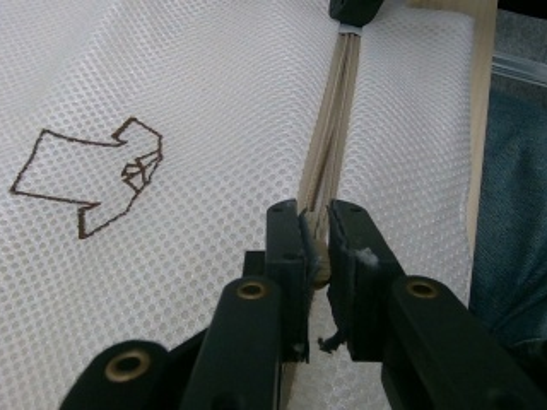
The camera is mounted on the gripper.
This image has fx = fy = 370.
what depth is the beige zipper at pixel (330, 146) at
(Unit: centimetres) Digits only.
17.7
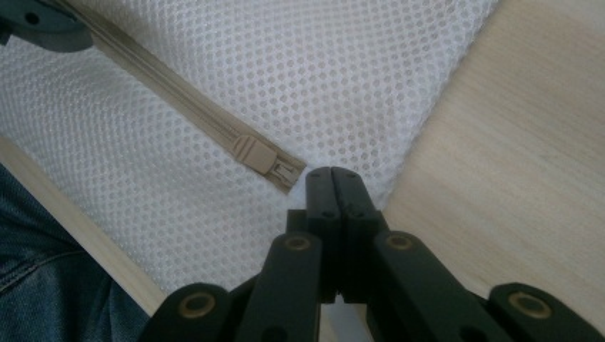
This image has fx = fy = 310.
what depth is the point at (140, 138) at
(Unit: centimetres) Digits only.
12.9
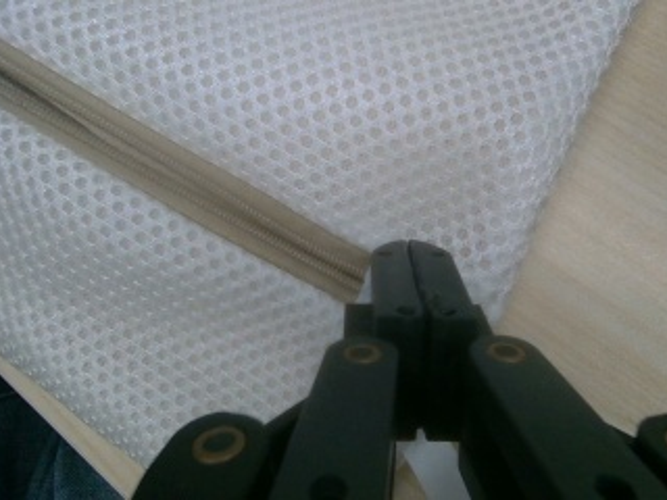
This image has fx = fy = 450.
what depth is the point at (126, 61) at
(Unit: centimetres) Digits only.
12.7
